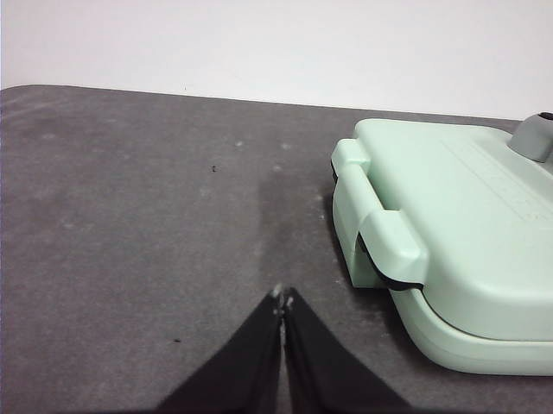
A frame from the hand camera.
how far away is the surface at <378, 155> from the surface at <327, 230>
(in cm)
Roughly 8.7 cm
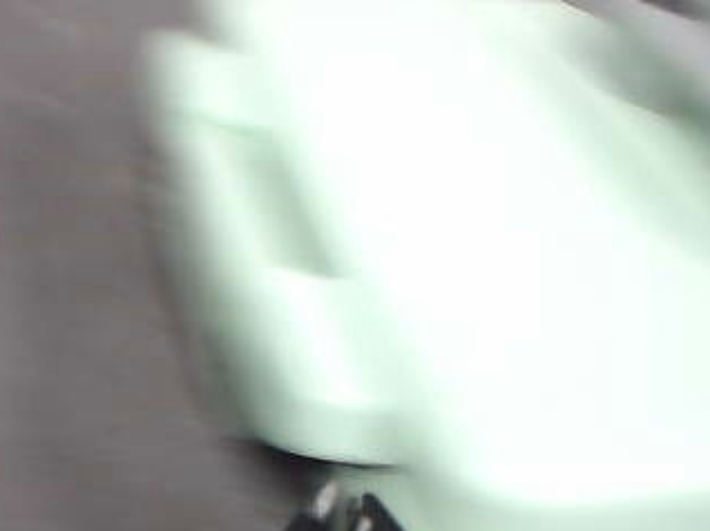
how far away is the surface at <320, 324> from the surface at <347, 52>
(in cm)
Roughly 13.9 cm
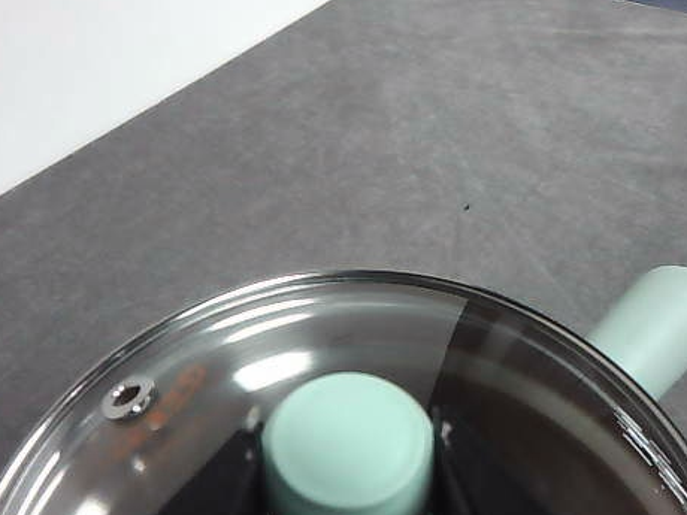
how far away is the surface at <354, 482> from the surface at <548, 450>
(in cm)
Roughly 9.7 cm
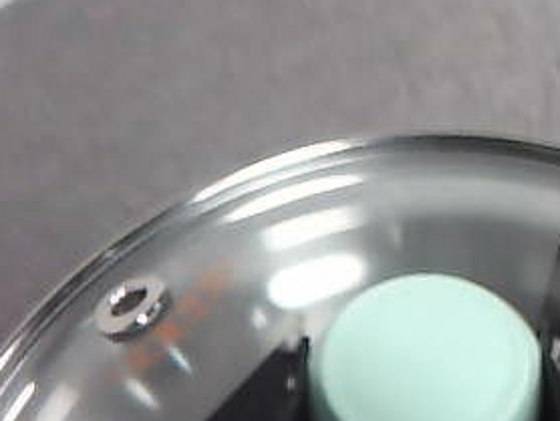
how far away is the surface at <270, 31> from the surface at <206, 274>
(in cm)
Roughly 31.9 cm
